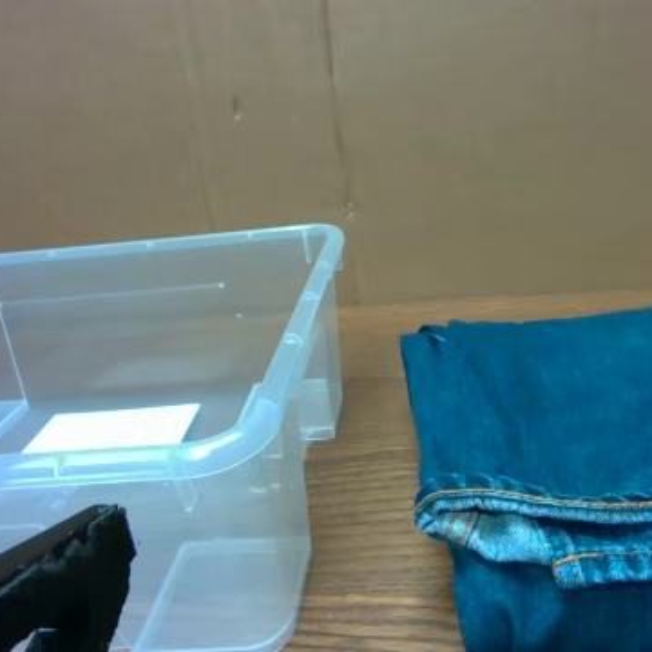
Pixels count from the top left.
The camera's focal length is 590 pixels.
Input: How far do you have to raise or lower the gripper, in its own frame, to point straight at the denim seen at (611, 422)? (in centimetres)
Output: Down 12.0 cm.
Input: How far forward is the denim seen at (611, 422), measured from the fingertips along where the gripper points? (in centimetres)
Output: 21.1 cm.
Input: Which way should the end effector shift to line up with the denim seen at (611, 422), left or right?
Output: Right.
